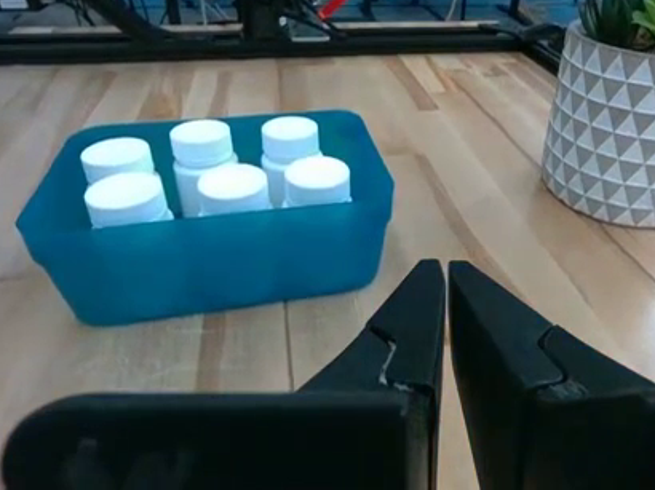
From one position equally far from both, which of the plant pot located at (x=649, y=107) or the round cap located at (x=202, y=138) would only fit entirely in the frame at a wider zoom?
the plant pot
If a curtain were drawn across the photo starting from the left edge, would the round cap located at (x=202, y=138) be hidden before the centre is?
yes
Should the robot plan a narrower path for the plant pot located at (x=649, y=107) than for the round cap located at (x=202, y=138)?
no
